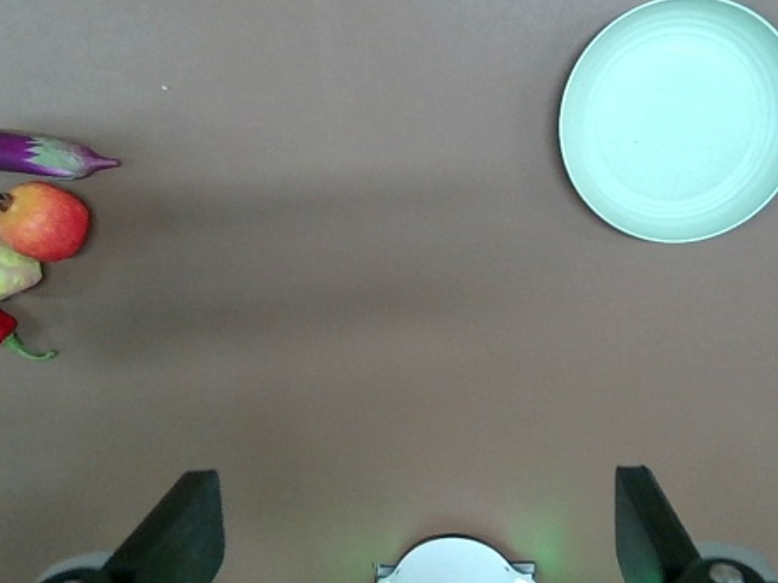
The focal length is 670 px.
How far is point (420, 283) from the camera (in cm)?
68.1
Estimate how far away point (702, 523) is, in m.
0.734
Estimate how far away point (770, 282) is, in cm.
66.1
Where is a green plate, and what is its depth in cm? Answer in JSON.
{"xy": [683, 121], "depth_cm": 62.2}
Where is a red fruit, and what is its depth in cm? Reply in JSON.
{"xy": [42, 221], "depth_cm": 62.3}
